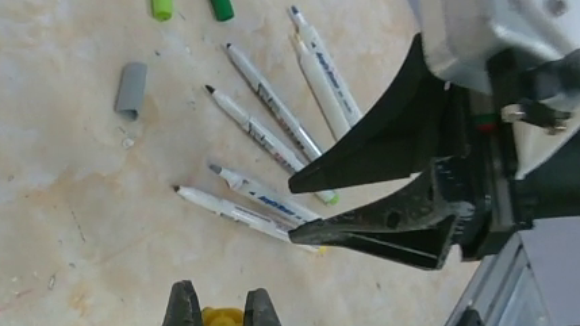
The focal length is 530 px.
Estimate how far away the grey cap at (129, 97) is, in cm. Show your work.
Real size ≈ 3.1 cm
Edges: (125, 119), (136, 63)
Size in the image = √((136 - 125)² + (119 - 63)²) = 57 px
Depth = focal length × real size / size in the image = 530 × 3.1 / 57 = 28.8 cm
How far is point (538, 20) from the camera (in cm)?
13.5
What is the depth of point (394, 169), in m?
0.28
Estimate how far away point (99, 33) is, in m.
0.28
